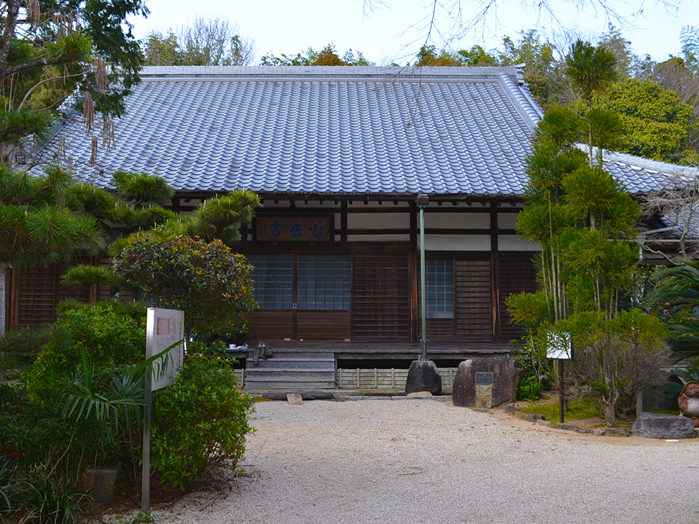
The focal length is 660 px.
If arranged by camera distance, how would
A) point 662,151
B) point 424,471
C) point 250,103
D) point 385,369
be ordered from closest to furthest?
point 424,471
point 385,369
point 250,103
point 662,151

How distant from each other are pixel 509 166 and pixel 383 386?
4.84m

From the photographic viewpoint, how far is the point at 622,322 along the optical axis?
7.09 meters

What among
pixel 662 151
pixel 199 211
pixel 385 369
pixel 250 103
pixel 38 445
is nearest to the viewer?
pixel 38 445

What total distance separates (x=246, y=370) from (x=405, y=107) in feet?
25.9

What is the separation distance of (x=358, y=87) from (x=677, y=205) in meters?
8.48

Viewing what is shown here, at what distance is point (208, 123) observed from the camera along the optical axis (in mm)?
14839

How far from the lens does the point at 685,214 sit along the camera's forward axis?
464 inches

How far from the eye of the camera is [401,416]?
836 cm

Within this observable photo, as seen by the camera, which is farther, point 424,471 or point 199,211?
point 199,211

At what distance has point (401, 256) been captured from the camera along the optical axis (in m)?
12.6

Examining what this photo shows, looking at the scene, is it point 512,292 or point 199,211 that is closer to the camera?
point 199,211

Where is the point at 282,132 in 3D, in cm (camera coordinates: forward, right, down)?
(1432, -146, -283)

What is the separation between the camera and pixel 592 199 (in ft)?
23.7

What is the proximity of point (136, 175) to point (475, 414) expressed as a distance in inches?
211

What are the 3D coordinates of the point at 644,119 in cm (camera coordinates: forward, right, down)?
(1958, 865, -419)

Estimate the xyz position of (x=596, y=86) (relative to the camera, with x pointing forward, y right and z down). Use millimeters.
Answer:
(7691, 2856, -2033)

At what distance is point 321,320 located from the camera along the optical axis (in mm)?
12448

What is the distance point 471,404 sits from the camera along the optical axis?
9.22m

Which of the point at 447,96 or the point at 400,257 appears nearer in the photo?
the point at 400,257

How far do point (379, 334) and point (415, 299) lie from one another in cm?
95

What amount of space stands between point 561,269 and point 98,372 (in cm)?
547

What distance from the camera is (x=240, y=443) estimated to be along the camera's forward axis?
4.88 metres
